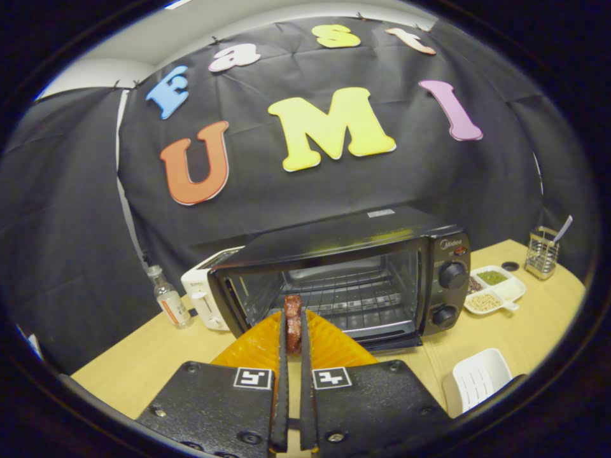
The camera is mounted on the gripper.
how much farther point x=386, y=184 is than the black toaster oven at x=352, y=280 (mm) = 132
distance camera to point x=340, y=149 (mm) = 570
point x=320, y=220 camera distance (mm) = 617
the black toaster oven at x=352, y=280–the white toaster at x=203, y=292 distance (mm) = 315
